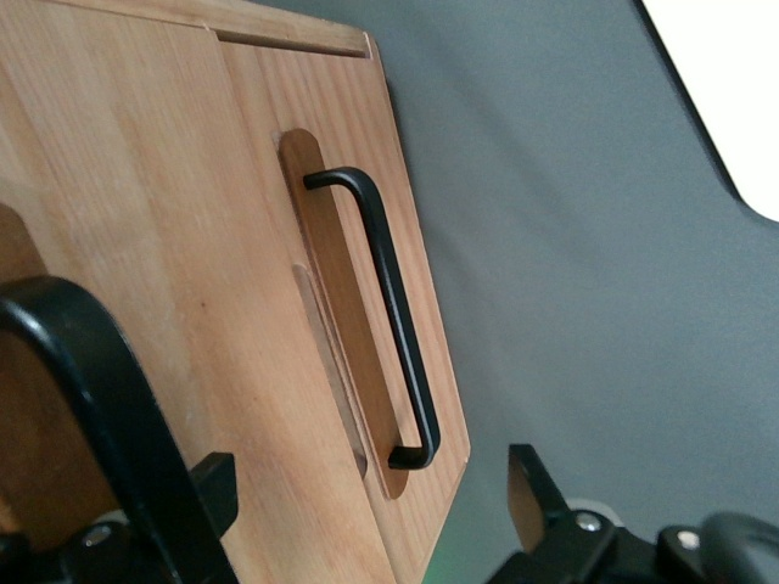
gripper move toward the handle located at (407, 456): 0.016 metres to the right, 0.054 metres down, 0.105 metres forward
